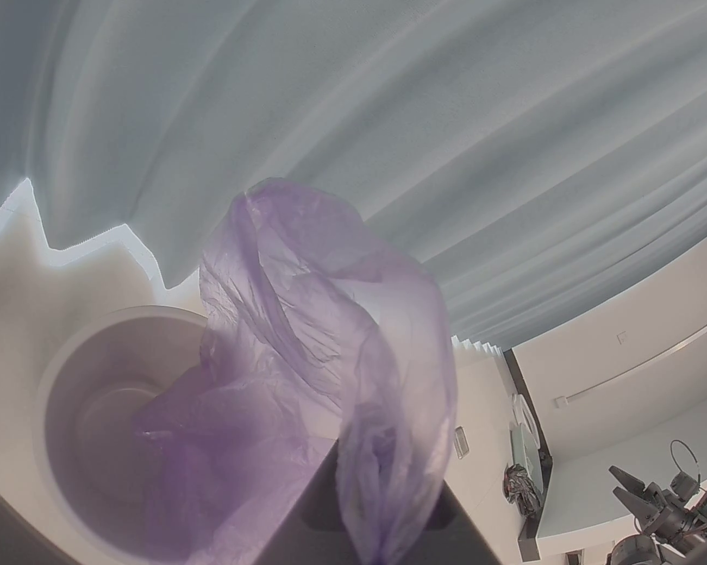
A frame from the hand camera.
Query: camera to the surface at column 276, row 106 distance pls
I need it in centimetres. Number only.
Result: 23.7
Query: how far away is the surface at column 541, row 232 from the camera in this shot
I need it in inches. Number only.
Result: 23.0
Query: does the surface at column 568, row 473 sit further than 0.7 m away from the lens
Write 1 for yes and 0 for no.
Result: 1
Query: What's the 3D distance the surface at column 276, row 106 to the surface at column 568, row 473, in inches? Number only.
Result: 94.5
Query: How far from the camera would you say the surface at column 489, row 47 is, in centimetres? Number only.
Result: 24.4
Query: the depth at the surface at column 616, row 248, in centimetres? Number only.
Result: 81.5
